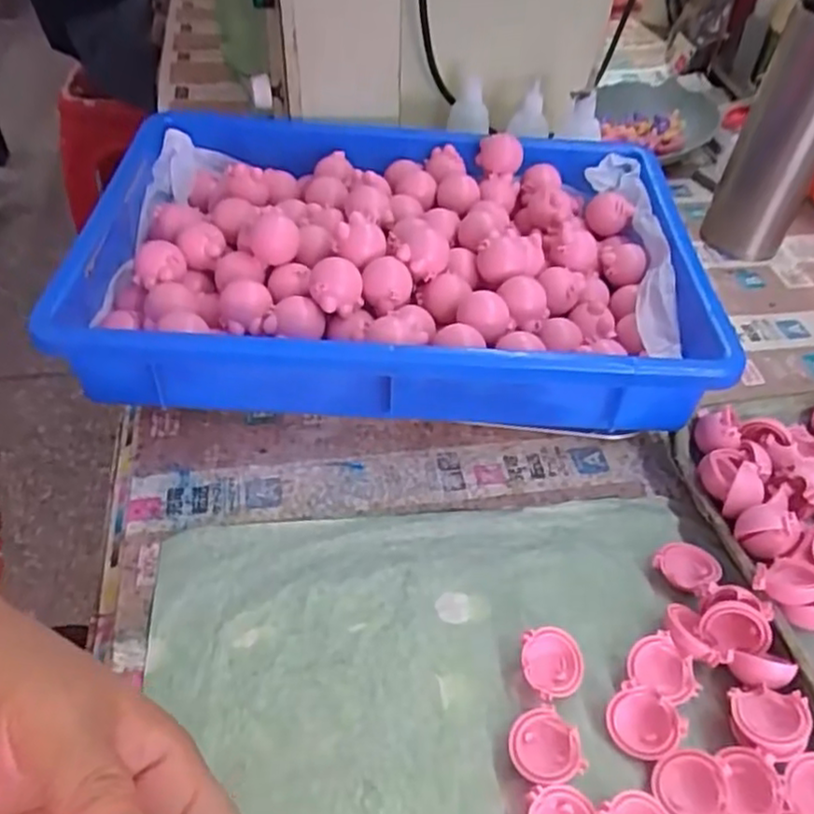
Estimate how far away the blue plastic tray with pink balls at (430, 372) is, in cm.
44.0
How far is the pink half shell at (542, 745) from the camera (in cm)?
29.2
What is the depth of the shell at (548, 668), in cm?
31.6
